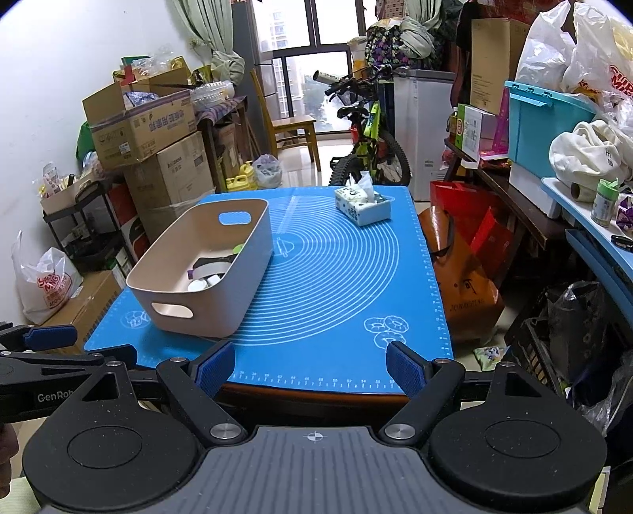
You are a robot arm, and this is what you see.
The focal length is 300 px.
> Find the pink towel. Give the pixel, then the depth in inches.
Pink towel not found.
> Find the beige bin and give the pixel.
[253, 253]
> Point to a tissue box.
[362, 206]
